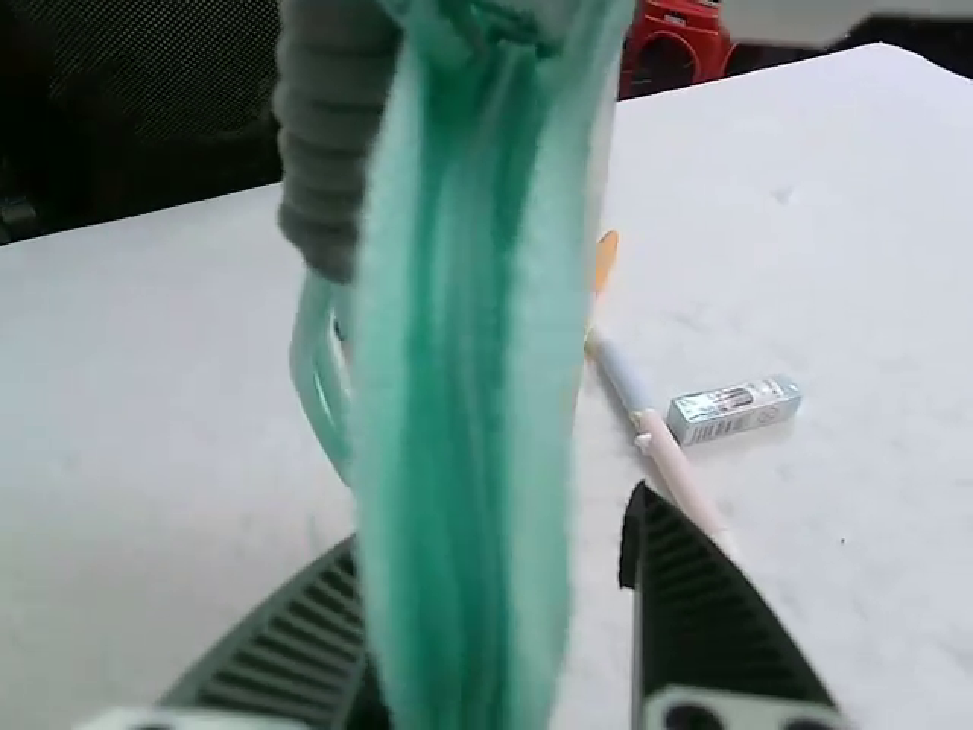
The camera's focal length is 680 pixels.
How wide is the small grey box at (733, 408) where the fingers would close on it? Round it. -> 0.02 m.
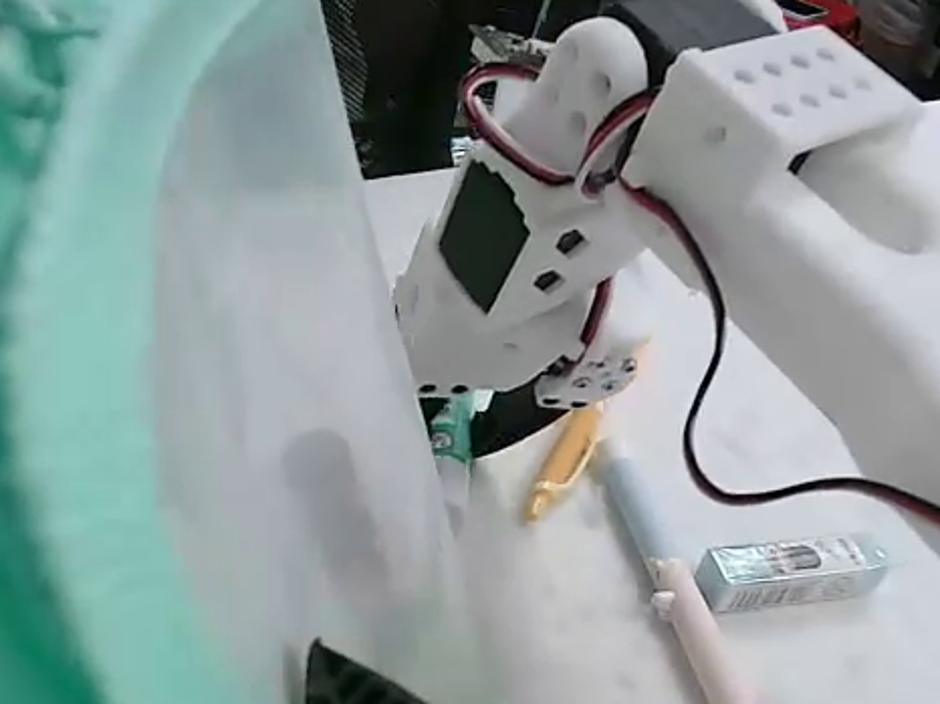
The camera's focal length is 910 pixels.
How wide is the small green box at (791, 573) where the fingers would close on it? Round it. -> 0.02 m.
